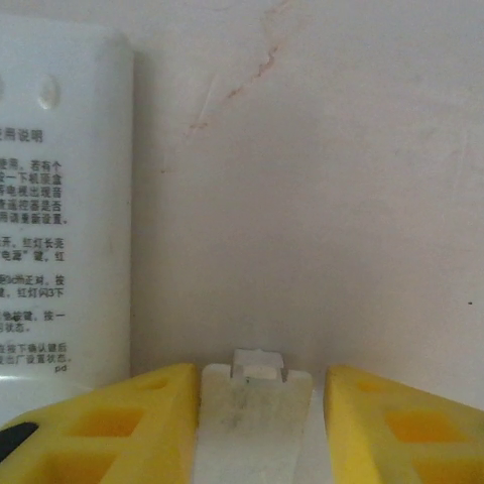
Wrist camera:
### How far to the left or right of where the gripper is pointing is the small white battery cover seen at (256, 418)?
left by 1 millimetre

